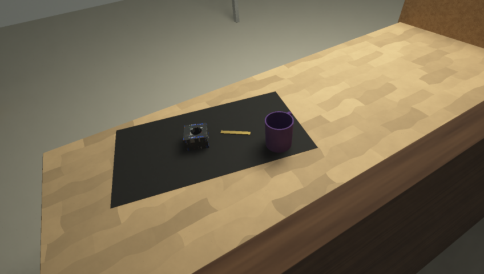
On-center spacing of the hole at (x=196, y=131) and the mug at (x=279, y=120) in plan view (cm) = 23.2
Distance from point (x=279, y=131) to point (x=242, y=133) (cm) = 15.1
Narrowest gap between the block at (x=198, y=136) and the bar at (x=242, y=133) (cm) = 3.6
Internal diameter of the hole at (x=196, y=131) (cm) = 3.2
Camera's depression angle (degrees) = 43
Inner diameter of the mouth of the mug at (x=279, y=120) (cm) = 6.9
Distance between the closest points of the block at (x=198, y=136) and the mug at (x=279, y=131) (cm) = 16.1
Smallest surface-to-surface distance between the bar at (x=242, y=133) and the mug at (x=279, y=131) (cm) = 5.3
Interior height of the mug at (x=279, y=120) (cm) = 7.8
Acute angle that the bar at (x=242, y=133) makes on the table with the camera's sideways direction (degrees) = 9
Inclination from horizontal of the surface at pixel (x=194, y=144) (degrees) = 90
